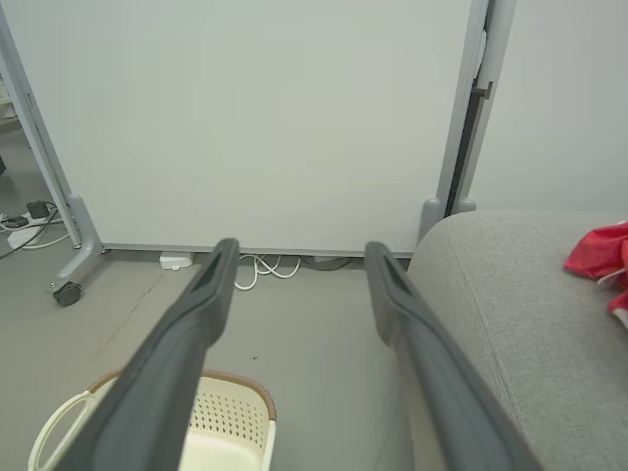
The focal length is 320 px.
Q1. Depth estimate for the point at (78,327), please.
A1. 0.748m.

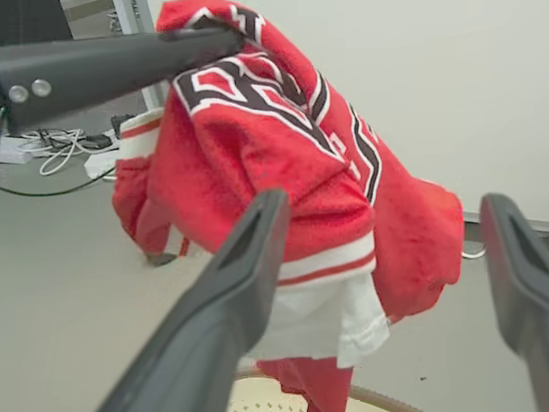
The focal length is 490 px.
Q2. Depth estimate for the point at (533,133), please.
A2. 0.677m.

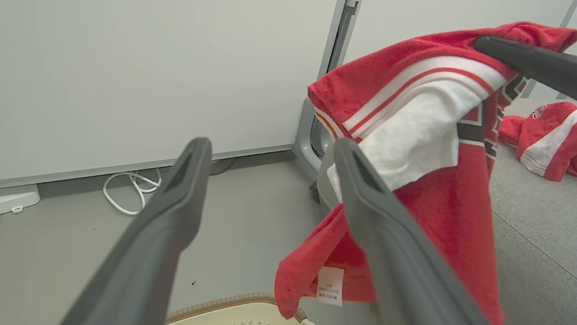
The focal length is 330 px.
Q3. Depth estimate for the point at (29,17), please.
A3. 0.505m.

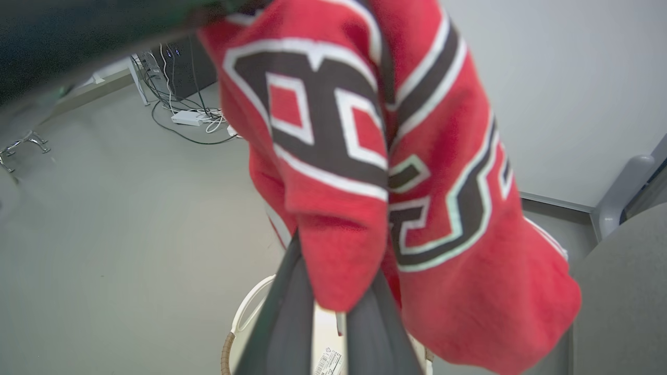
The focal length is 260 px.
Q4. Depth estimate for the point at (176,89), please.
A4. 1.611m.

